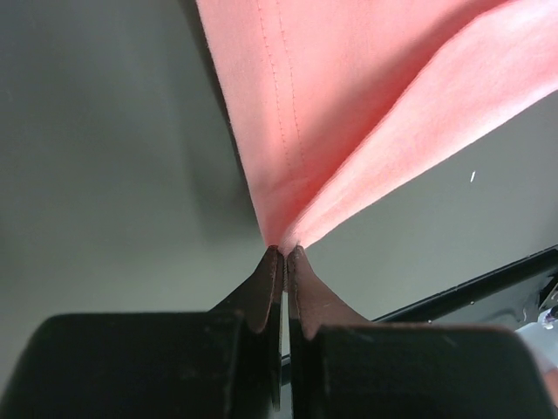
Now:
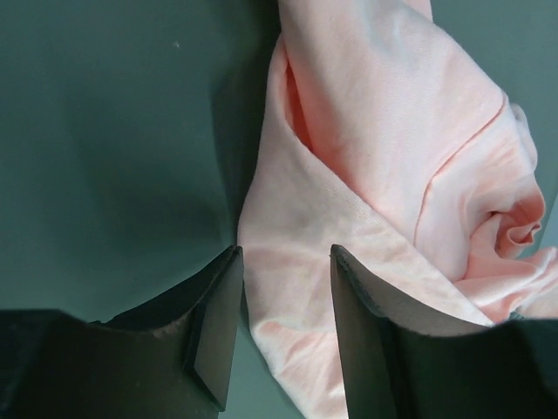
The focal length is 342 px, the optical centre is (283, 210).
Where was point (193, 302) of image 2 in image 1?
on the gripper
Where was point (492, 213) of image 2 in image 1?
out of view
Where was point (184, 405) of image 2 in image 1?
on the gripper
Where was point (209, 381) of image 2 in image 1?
on the gripper
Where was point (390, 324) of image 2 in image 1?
on the gripper
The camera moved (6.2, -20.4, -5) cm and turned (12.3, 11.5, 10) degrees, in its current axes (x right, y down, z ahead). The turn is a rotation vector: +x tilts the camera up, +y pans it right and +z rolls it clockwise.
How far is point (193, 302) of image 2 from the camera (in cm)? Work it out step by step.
Match in image 1: it moves with the camera, so can't triangulate
Estimated depth ≈ 8.5 cm
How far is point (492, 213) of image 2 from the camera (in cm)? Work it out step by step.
Match in image 1: out of view, so can't triangulate
Estimated depth ≈ 33.7 cm
